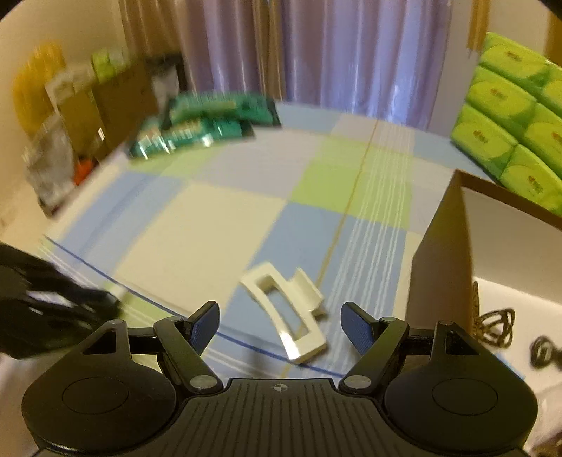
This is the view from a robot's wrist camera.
[request] Judge whether the surface at (483,175) lies more than 20 cm away from the camera. Return a boolean.
[reply] True
[request] From the camera's point of view, how much farther is the surface at (353,62) than the surface at (100,111)?
[reply] 24.4 cm
[request] what depth is the surface at (347,352) at
[reply] 20.0 cm
[request] Camera-to-surface at (301,264) range?
[reply] 25.5 cm
[request] How far is the surface at (147,213) located from the surface at (301,264)?
[reply] 20.8 cm
